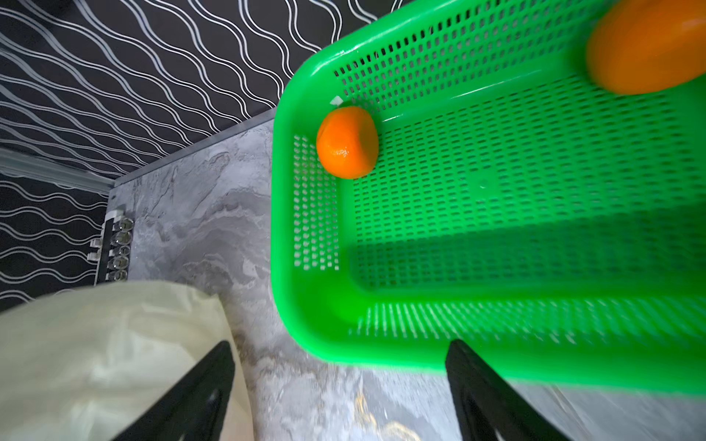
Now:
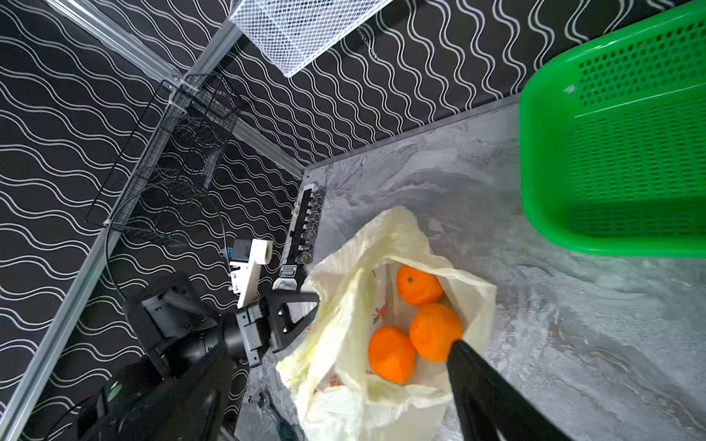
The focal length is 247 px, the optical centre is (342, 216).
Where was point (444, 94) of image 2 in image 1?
[245, 85]
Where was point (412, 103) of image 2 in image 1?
[210, 96]
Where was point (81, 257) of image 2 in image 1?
out of view
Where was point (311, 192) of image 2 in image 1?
[113, 223]
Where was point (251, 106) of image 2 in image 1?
out of view
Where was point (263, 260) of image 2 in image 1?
out of view
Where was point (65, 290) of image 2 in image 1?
out of view
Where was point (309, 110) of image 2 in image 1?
[57, 110]
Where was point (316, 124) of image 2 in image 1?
[86, 128]
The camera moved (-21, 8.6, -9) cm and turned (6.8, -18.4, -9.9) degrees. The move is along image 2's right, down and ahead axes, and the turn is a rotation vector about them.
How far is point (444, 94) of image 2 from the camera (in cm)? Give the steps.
Match in image 1: (245, 85)
Lens distortion: small, but non-square pixels can throw off triangulation
Depth by eye ≈ 53.6 cm
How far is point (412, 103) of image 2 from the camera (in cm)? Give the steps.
Match in image 1: (210, 96)
Lens distortion: small, but non-square pixels can throw off triangulation
Depth by eye ≈ 56.9 cm
